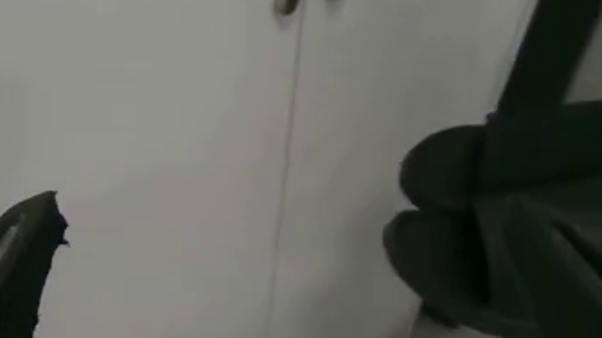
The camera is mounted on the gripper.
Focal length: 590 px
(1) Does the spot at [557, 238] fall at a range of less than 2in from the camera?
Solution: No
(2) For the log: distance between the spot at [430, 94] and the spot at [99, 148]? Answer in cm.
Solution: Roughly 28.4cm
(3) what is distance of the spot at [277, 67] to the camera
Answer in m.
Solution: Roughly 0.331m
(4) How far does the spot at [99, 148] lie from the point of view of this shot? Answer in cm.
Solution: Roughly 26.4cm
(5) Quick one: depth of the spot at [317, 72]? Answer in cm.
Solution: Roughly 35.8cm
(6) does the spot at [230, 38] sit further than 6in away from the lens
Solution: Yes
